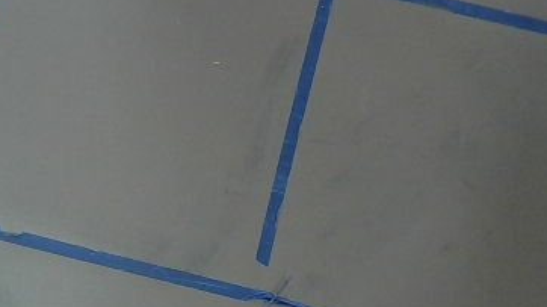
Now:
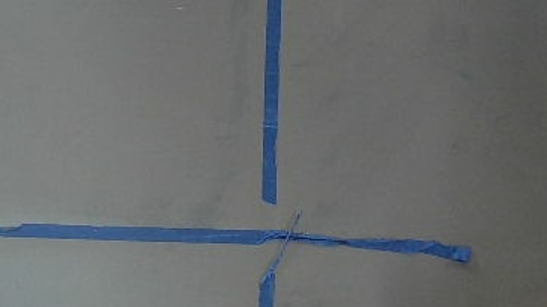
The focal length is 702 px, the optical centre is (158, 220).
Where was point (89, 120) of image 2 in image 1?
[109, 148]
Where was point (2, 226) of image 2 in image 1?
[3, 230]
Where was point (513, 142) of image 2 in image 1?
[499, 256]
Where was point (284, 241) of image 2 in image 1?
[269, 302]
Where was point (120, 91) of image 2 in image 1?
[144, 127]
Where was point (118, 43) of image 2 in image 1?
[152, 81]
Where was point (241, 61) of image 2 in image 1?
[263, 124]
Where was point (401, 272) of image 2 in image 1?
out of view
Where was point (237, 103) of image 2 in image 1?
[252, 163]
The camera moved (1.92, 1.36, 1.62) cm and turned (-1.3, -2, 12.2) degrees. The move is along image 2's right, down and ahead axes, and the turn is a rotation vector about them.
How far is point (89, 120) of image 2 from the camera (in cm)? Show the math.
Same point in image 1: (109, 148)
Lens distortion: small
With the camera's turn undone = (109, 148) rotated by (1.3, 2, -12.2) degrees = (118, 142)
Disparity in x = 118 - 89 = 29 px
Pixels from centre = 118 - 158 = -40 px
Depth = (focal length * move right - pixels from centre * move ahead) / disparity = (702 * 1.92 - (-40) * 1.62) / 29 = (1347.84 - (-64.8)) / 29 = 1412.64 / 29 = 48.7 cm
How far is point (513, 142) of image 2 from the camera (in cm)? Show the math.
Same point in image 1: (499, 256)
Lens distortion: small
With the camera's turn undone = (499, 256) rotated by (1.3, 2, -12.2) degrees = (528, 164)
Disparity in y = 164 - 142 = 22 px
Pixels from centre = 164 - 220 = -56 px
Depth = (focal length * move down - pixels from centre * move ahead) / disparity = (702 * 1.36 - (-56) * 1.62) / 22 = (954.72 - (-90.72)) / 22 = 1045.44 / 22 = 47.5 cm
